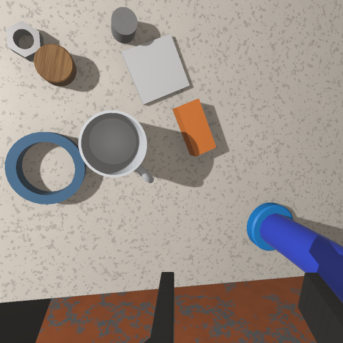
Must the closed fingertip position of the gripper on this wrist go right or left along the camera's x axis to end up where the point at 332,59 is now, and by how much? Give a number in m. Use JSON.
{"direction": "right", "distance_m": 0.266}

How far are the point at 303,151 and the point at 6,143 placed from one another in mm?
502

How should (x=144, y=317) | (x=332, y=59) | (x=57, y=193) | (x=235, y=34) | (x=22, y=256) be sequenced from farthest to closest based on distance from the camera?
1. (x=144, y=317)
2. (x=332, y=59)
3. (x=235, y=34)
4. (x=22, y=256)
5. (x=57, y=193)

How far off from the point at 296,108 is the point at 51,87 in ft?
1.364

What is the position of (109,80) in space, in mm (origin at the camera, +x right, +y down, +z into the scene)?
(-94, -136, 370)

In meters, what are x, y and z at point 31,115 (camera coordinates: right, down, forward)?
(-0.200, -0.080, 0.352)

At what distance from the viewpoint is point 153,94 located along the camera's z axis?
14.96 inches

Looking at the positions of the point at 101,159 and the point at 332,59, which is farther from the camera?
the point at 332,59

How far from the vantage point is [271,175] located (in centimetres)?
46.1

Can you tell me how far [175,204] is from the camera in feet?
1.393

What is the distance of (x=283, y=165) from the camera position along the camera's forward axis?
464mm

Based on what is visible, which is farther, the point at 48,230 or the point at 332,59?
the point at 332,59

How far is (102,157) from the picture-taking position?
380 millimetres

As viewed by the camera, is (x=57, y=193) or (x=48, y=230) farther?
(x=48, y=230)

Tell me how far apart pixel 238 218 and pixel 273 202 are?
77 millimetres

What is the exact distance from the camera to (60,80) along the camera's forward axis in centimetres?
32.7

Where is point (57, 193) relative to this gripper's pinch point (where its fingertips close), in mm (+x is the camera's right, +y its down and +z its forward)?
(-195, -26, 236)

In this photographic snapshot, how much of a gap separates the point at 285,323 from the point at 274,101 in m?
0.678

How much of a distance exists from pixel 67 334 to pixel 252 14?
0.841m

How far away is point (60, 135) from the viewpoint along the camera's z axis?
34.3cm

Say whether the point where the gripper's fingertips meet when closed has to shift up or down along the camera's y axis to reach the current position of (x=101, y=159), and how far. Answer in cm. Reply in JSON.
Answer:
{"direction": "up", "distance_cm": 7.5}

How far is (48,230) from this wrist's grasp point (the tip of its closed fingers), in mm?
347

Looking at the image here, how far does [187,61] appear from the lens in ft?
1.289

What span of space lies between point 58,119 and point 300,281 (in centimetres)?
105.4

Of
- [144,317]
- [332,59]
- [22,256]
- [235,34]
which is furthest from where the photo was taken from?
[144,317]

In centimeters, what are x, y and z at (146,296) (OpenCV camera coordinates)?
(-8.5, 42.0, 82.4)

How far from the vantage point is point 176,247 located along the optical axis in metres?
0.437
